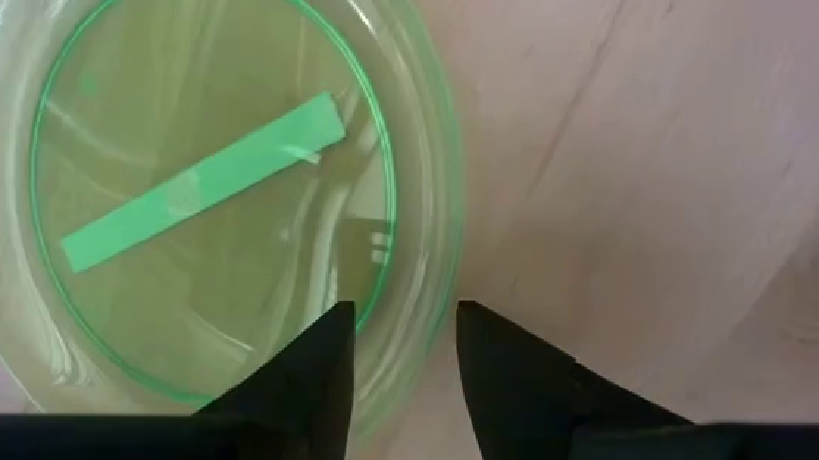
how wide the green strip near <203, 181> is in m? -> 0.013 metres or so.
